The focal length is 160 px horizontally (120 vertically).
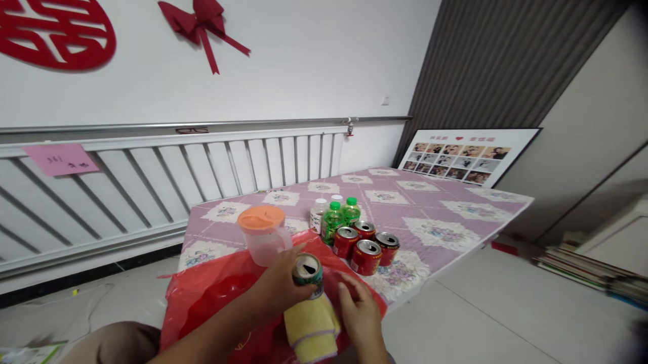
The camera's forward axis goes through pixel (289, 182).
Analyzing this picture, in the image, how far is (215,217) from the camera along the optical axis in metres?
0.744

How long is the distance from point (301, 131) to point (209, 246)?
0.872 meters

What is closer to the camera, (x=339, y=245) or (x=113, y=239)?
(x=339, y=245)

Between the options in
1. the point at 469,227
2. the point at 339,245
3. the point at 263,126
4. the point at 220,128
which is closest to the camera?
the point at 339,245

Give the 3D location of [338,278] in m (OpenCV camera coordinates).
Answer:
(0.130, 0.336, 0.421)

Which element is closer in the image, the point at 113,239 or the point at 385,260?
the point at 385,260

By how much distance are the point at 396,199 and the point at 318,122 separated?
750 millimetres

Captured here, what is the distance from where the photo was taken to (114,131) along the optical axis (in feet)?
2.313

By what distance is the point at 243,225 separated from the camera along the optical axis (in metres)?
0.396

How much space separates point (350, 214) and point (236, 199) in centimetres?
64.8

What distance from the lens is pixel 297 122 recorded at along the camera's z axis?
3.170 feet

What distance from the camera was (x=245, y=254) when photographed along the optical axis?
523 millimetres

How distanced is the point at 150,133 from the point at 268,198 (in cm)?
68.0

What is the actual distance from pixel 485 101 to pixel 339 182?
1.103 metres

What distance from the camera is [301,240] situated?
1.805 ft

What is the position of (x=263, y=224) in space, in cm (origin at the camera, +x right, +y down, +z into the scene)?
(-6.4, 13.7, 39.5)

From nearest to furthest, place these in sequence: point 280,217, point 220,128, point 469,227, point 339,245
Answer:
point 280,217, point 339,245, point 469,227, point 220,128

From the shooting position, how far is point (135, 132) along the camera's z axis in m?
0.706

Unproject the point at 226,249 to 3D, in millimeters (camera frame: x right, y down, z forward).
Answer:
(-213, 302, 544)

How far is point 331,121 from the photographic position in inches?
41.08

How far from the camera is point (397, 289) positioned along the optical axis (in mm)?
387

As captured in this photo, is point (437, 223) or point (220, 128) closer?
point (437, 223)

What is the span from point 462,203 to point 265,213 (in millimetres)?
939
